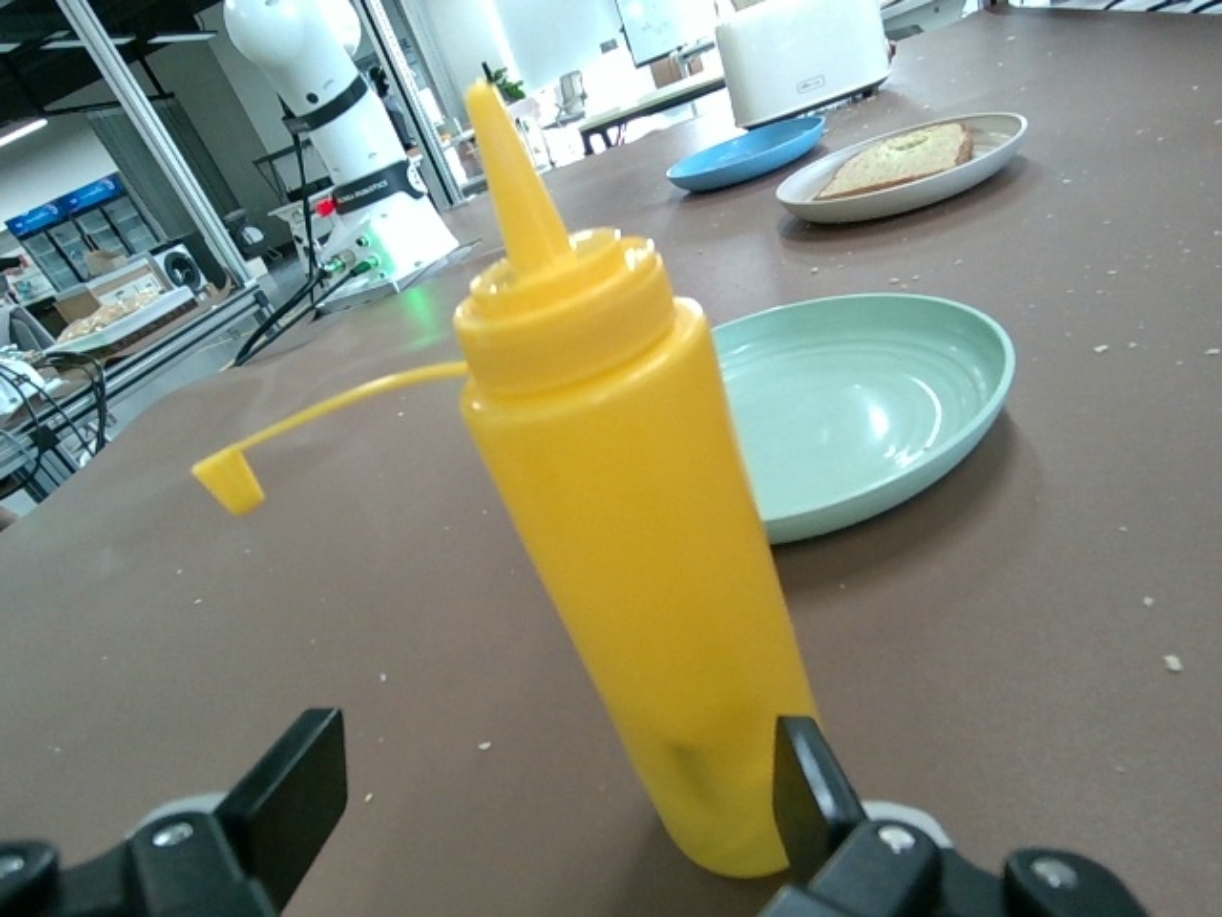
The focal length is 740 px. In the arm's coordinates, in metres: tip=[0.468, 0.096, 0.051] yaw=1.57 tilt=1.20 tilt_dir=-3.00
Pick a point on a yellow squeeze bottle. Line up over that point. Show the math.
Yellow squeeze bottle: pixel (596, 411)
Going straight down, the gripper lands at: (653, 875)
Gap right in the image: about 0.037 m, ignoring height (the point only appears left of the landing spot because of the viewpoint)
Gap up in the image: about -0.010 m, ignoring height (the point only appears above the landing spot because of the viewpoint)
Image right, in the arm's axes = (cos(yaw), sin(yaw)) = (cos(1.57), sin(1.57)) = (0.001, 1.000)
Image up, in the arm's axes = (-sin(yaw), cos(yaw)) = (-1.000, 0.001)
Move = gap right * image right + gap up * image up = 0.037 * (0.001, 1.000) + (-0.010) * (-1.000, 0.001) = (0.010, 0.037) m
Target = tip + move = (0.468, 0.096) + (0.010, 0.037) = (0.478, 0.133) m
Length of the move = sqrt(0.010^2 + 0.037^2) = 0.038 m
Lined up before moving (within 0.02 m)? 0.038 >= 0.02, so no
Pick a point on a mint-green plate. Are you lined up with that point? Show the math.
Mint-green plate: pixel (863, 396)
Going straight down, the gripper lands at: (653, 875)
Gap right in the image: about 0.119 m
Gap up in the image: about 0.204 m
Image right, in the arm's axes = (cos(yaw), sin(yaw)) = (cos(1.57), sin(1.57)) = (0.001, 1.000)
Image up, in the arm's axes = (-sin(yaw), cos(yaw)) = (-1.000, 0.001)
Move = gap right * image right + gap up * image up = 0.119 * (0.001, 1.000) + 0.204 * (-1.000, 0.001) = (-0.204, 0.119) m
Target = tip + move = (0.468, 0.096) + (-0.204, 0.119) = (0.264, 0.215) m
Length of the move = sqrt((-0.204)^2 + 0.119^2) = 0.236 m
Lined up (within 0.02 m)? 0.236 >= 0.02, so no
